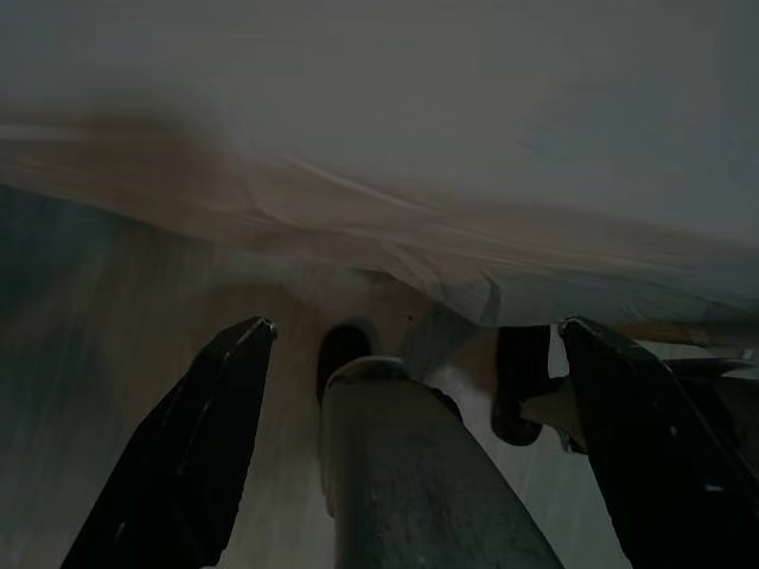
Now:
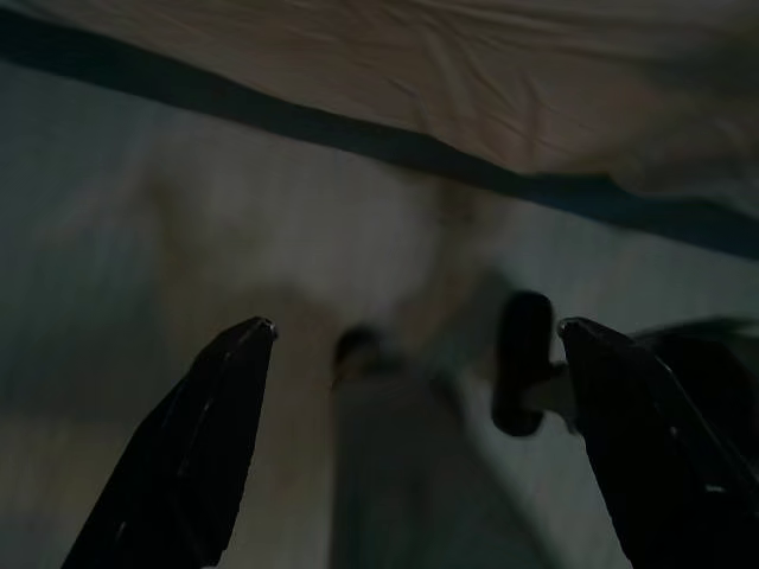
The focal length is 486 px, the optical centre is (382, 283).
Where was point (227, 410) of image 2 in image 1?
on the gripper
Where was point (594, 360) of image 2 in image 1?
on the gripper
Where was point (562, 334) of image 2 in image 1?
on the gripper
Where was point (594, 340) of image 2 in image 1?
on the gripper
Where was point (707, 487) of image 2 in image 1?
on the gripper
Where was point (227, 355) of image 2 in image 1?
on the gripper
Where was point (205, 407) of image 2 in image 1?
on the gripper
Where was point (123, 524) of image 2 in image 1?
on the gripper
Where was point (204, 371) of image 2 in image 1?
on the gripper
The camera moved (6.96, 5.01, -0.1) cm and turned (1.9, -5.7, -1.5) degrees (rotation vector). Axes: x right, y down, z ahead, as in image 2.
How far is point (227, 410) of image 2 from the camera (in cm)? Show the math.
Same point in image 1: it moves with the camera, so can't triangulate
Depth ≈ 8.6 cm
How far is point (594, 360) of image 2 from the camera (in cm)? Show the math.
Same point in image 1: it moves with the camera, so can't triangulate
Depth ≈ 9.8 cm
